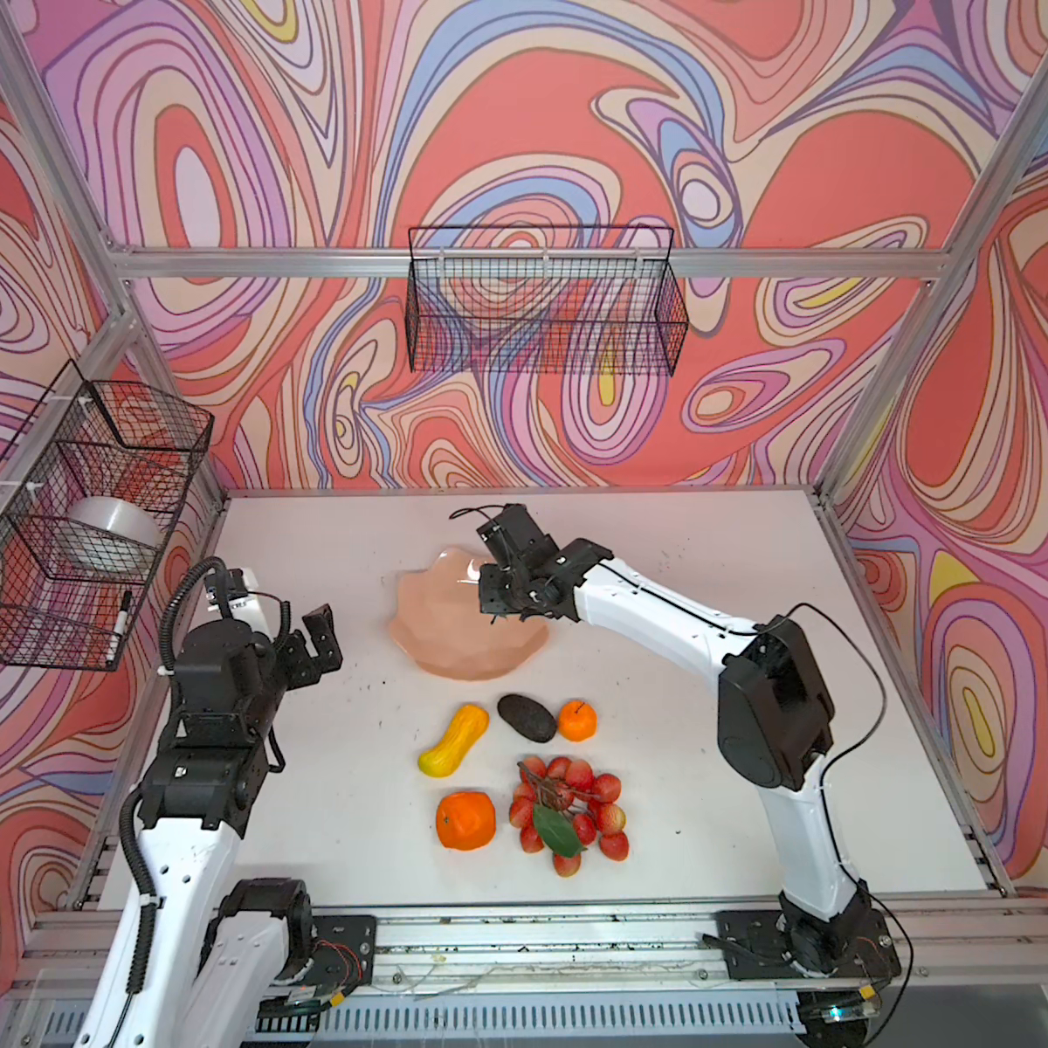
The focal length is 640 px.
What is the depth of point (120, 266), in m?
0.909
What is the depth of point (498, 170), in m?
0.865
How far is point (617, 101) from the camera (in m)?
0.803
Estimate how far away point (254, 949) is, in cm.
59.1
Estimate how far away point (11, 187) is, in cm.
77.0
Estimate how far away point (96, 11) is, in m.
0.721
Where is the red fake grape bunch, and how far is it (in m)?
(560, 805), 0.816 m
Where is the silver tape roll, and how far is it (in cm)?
(129, 519), 75.6 cm
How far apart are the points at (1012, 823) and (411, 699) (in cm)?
82.3
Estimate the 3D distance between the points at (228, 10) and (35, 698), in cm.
84.0
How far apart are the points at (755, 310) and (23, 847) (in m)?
1.245
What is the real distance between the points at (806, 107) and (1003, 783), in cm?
91.8
